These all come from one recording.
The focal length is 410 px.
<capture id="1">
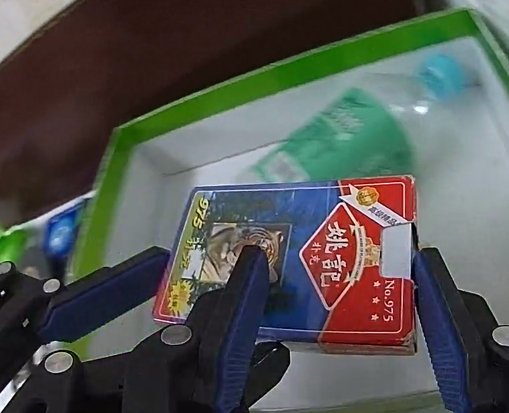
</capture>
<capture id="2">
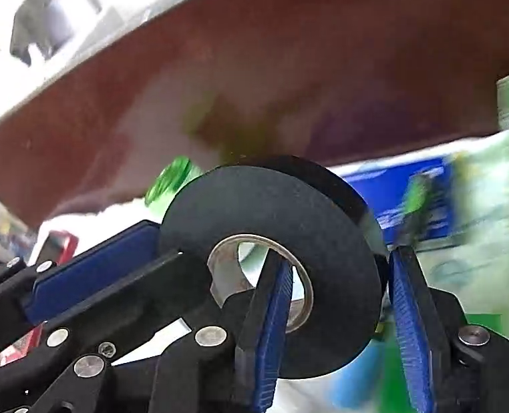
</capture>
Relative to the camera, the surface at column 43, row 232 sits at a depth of 19.2 inches.
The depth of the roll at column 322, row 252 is 4.6 inches.
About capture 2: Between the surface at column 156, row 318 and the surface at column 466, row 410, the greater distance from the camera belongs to the surface at column 156, row 318.
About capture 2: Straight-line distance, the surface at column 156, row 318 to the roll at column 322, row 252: 2.3 inches.
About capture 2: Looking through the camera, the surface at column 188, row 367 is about 3.0 inches away.
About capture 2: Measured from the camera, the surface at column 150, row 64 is 8.6 inches away.
